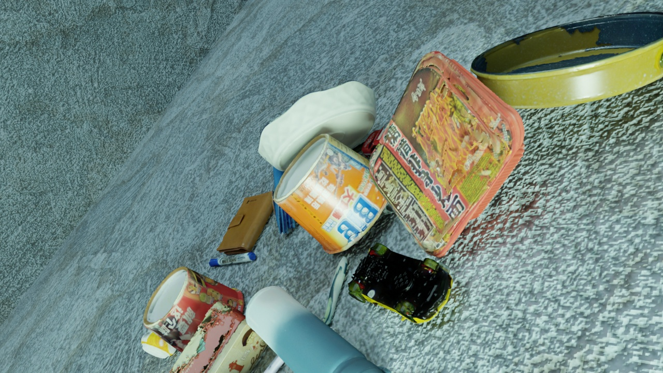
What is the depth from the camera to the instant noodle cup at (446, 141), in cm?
52.9
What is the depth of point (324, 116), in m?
0.734
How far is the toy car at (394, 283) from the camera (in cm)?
53.4
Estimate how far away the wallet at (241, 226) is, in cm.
93.4
